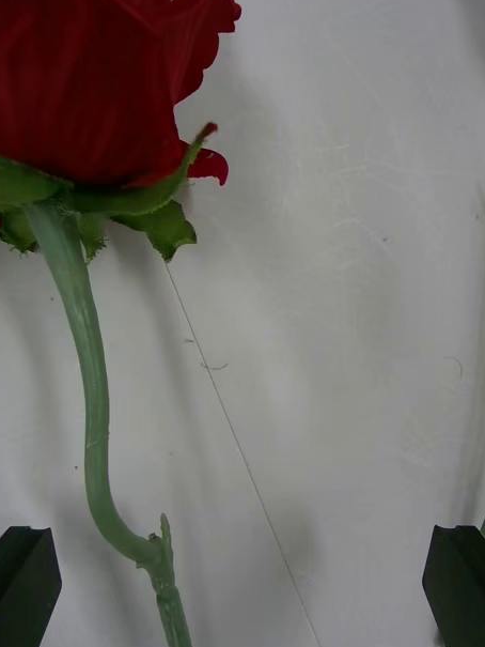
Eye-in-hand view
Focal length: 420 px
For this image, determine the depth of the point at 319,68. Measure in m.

0.133 metres

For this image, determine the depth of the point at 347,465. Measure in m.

0.144 metres

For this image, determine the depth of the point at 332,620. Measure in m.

0.146 metres

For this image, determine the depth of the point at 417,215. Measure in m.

0.146 metres

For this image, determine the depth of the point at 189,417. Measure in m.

0.127 metres

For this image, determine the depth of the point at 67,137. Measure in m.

0.065 metres

